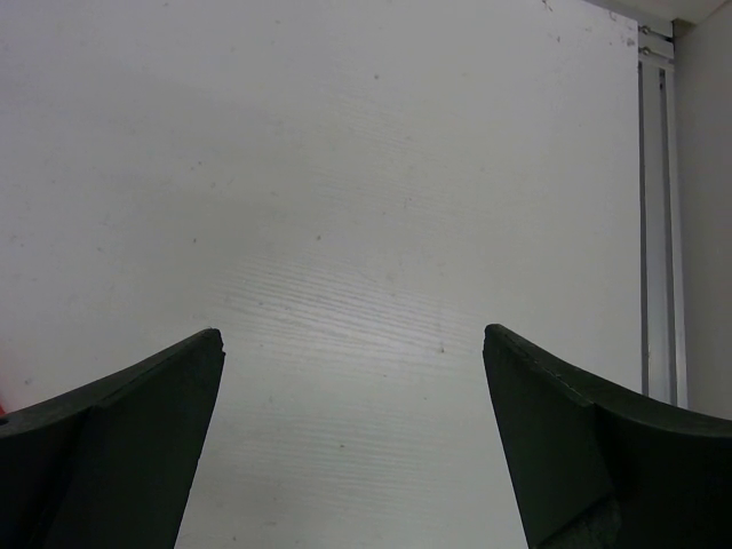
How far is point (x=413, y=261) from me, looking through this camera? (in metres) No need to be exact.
Seen from the camera, point (x=413, y=261) lies at a depth of 0.35 m.
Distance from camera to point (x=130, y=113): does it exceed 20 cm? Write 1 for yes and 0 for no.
1
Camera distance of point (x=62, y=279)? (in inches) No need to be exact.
From the viewpoint of this photo, point (x=62, y=279) is 11 in away.
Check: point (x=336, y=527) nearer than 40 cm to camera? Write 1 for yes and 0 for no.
1
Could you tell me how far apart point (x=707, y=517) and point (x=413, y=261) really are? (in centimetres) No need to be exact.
Measured point to point, point (x=707, y=517) and point (x=413, y=261) are 30 cm apart.
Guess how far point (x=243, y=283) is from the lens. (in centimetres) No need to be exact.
From where the picture was taken, point (x=243, y=283) is about 31 cm away.
